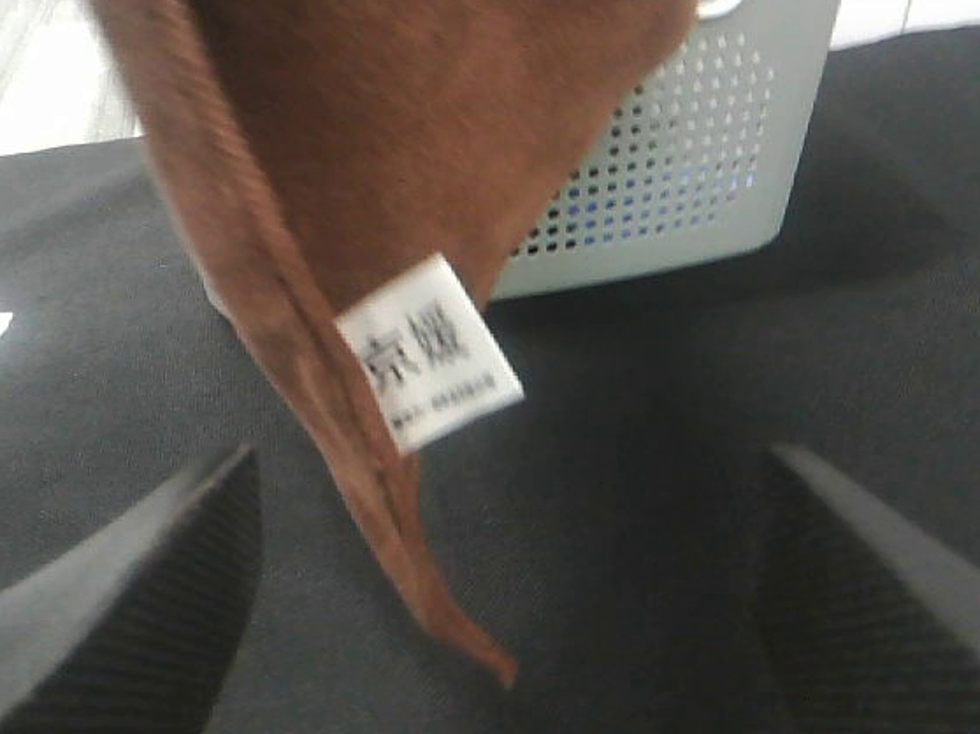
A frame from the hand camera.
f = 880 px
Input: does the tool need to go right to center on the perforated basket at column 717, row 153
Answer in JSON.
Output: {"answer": true}
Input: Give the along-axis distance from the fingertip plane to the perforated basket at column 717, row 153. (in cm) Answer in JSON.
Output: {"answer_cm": 31.0}
